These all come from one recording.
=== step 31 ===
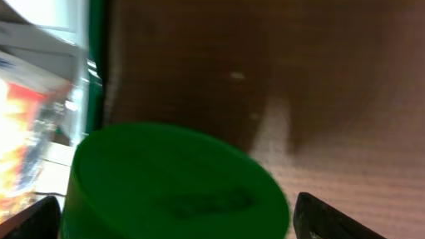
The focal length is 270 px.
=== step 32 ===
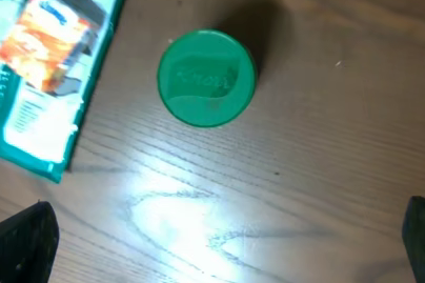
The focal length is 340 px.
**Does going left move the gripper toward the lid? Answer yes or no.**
Yes

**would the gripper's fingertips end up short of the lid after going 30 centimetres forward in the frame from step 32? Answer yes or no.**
No

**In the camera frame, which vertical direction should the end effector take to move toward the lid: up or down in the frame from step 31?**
Up

